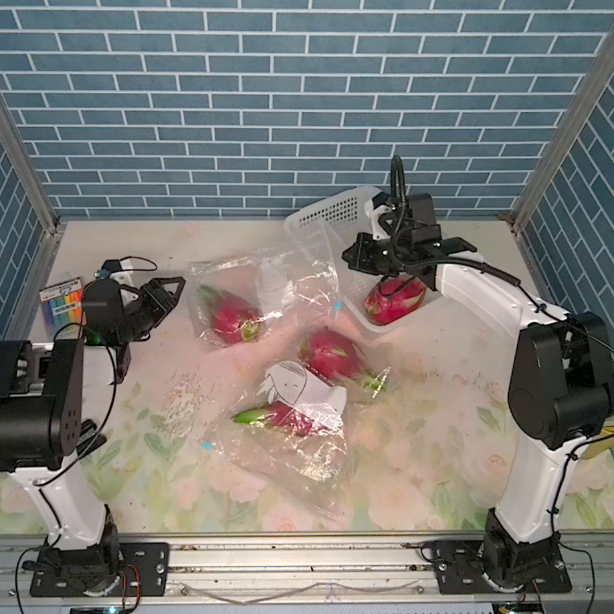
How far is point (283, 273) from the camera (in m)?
1.03
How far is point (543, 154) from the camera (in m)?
1.13
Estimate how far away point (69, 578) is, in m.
0.68
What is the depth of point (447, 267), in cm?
67.1
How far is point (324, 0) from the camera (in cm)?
85.9
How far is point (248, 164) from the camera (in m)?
1.14
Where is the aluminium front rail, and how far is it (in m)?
(370, 599), 0.732 m
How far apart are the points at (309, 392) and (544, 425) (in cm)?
40.1
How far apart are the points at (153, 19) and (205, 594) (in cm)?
95.9
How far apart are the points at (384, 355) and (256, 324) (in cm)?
27.5
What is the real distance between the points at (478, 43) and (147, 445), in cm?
95.9
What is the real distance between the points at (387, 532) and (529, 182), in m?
0.86
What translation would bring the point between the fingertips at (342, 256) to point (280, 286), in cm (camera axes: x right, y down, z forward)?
-11.8, 6.1, 5.7
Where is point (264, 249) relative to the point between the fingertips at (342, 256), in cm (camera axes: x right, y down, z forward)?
-15.1, -1.5, 6.1
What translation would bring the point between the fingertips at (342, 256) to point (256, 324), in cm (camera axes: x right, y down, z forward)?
-16.6, 13.2, -0.8
